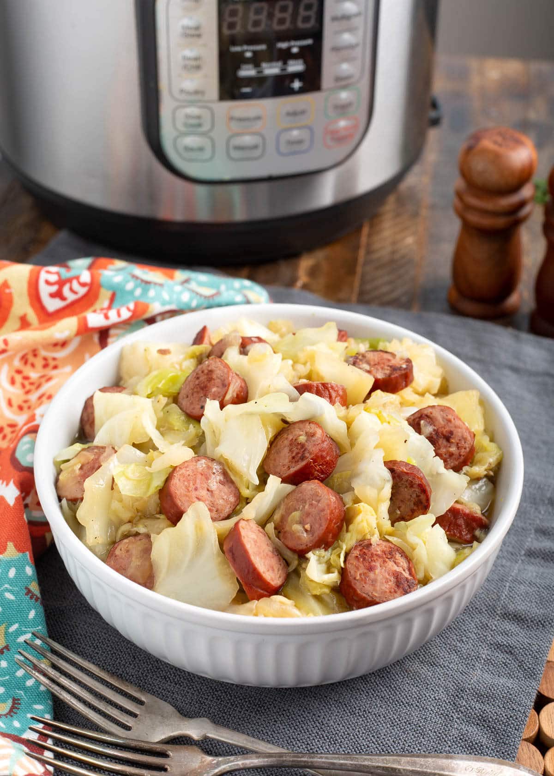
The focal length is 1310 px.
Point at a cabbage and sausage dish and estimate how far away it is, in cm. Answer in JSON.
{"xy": [281, 471], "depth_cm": 57.4}
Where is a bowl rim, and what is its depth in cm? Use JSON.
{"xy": [263, 621], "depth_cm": 51.7}
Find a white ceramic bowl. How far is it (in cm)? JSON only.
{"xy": [252, 634], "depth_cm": 52.2}
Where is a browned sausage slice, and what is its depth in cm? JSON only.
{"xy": [376, 574], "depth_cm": 54.0}
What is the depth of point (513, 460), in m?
0.60
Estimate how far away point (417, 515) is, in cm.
57.1
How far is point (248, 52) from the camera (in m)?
0.75
